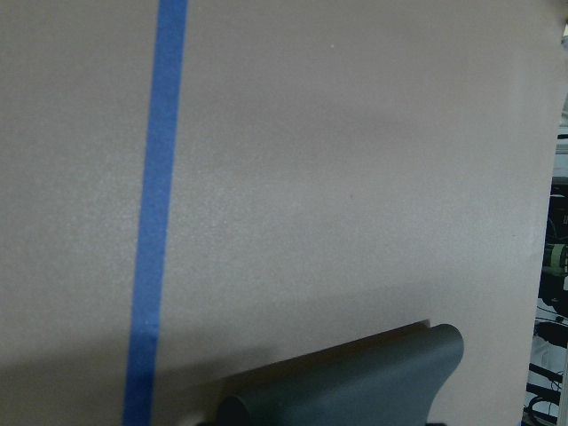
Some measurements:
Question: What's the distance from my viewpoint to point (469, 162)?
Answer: 296 millimetres

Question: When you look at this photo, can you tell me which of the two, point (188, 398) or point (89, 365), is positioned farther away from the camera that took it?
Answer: Point (188, 398)

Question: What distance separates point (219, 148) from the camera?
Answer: 154 millimetres

